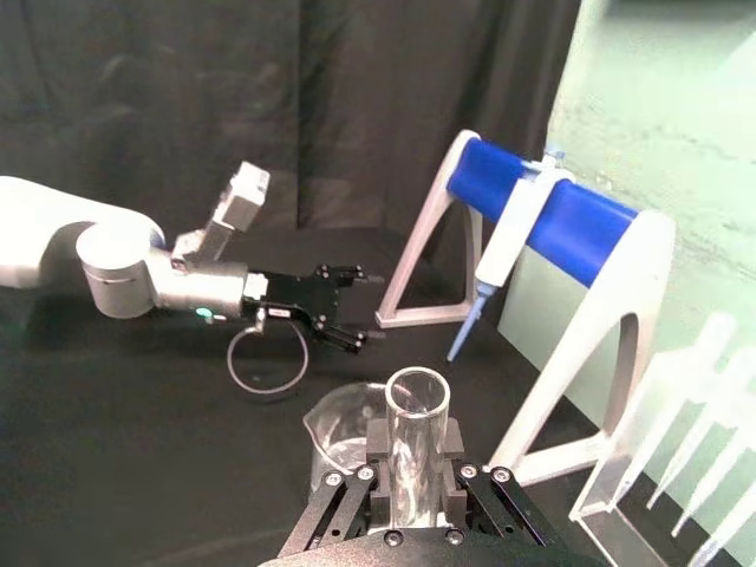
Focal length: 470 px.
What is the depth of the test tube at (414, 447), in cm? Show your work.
Real size: about 1.6 cm
Edges: (389, 447), (443, 447)
Size in pixels = 443 - 389 = 54 px
Distance from the camera = focal length * real size / size in pixels = 470 * 1.6 / 54 = 13.9 cm
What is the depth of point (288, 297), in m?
0.474
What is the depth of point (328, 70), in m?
0.789
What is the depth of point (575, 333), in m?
0.373
